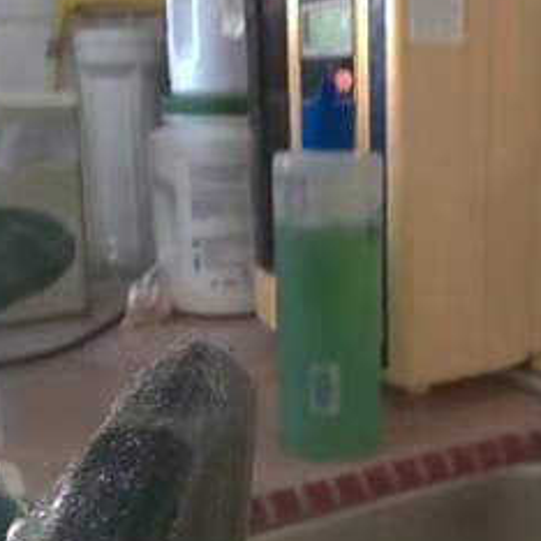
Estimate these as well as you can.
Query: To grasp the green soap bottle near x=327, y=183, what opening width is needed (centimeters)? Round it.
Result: I'd put it at 6 centimeters.
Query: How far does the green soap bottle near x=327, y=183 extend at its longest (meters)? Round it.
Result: Roughly 0.20 meters at its longest.
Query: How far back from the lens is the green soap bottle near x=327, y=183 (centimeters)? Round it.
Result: Maybe 50 centimeters.
